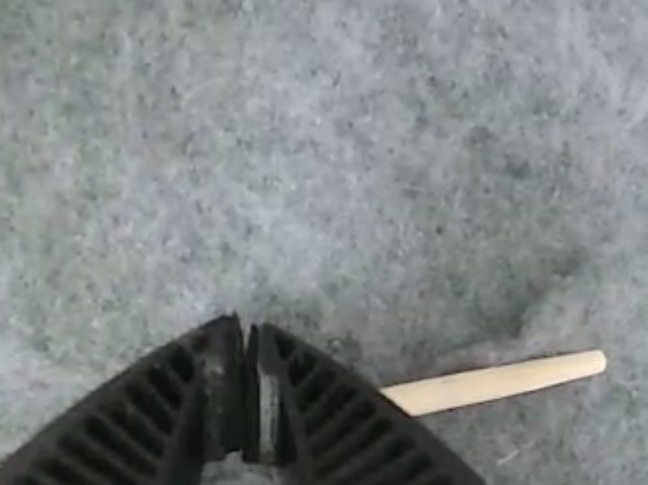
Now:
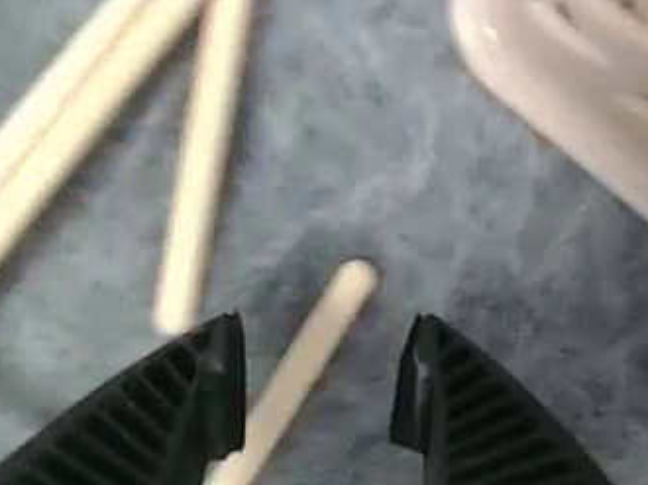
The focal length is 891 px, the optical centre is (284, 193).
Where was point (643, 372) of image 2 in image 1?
out of view
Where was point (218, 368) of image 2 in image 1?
on the gripper
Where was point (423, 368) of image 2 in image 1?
on the gripper
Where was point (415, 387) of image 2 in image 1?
on the gripper
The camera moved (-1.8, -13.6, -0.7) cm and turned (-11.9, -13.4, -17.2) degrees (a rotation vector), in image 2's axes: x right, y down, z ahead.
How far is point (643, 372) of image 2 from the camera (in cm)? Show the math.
Match in image 1: out of view, so can't triangulate
Depth by eye ≈ 14.8 cm
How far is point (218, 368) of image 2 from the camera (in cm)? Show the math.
Match in image 1: it moves with the camera, so can't triangulate
Depth by eye ≈ 11.9 cm
